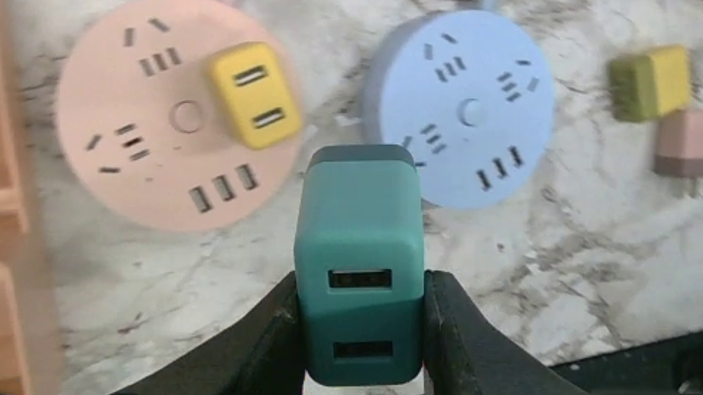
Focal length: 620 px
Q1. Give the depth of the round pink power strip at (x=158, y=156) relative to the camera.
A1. 11 inches

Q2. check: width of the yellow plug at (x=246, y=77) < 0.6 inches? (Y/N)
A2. N

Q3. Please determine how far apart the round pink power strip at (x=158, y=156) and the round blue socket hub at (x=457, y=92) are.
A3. 6 inches

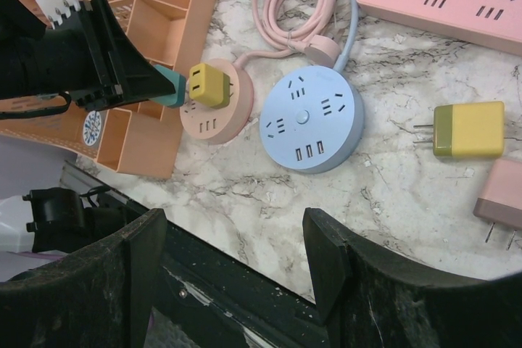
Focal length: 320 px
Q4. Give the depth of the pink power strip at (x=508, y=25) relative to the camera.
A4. 9 inches

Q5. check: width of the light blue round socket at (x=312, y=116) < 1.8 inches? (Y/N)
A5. N

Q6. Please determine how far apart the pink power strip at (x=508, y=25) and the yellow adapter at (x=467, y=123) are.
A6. 3 inches

